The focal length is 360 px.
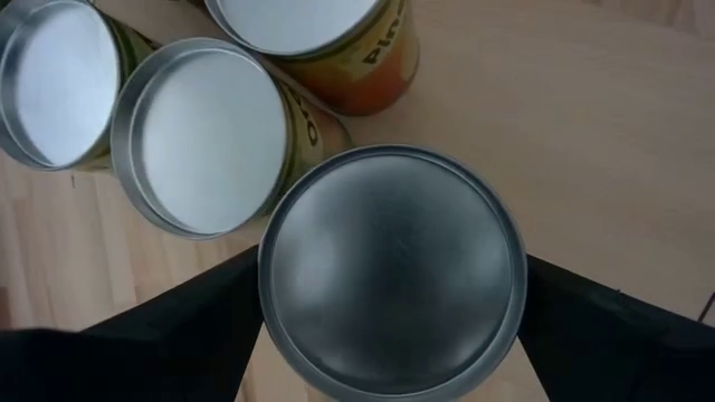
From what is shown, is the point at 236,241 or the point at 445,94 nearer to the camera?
the point at 445,94

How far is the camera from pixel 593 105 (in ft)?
0.61

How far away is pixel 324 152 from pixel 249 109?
0.04 meters

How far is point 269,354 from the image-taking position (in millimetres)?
261

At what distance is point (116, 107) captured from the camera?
120mm

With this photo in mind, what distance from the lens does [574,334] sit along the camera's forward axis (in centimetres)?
7.6

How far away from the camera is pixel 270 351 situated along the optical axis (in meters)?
0.26

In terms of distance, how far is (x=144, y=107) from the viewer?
121 mm

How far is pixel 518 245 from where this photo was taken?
0.09 meters

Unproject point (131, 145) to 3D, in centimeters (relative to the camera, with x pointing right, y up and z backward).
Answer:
(-7.7, 2.0, -12.1)

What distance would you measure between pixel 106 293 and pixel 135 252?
44 mm

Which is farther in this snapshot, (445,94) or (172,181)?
(445,94)

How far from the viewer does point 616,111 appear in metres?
0.18

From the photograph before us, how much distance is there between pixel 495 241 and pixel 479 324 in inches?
0.80

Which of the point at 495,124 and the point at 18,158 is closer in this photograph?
the point at 18,158

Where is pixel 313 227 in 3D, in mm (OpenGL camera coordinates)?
(-12, -6, -94)

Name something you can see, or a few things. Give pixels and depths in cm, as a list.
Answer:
- neighbour [202,137]: 11.7 cm

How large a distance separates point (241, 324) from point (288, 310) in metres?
0.01
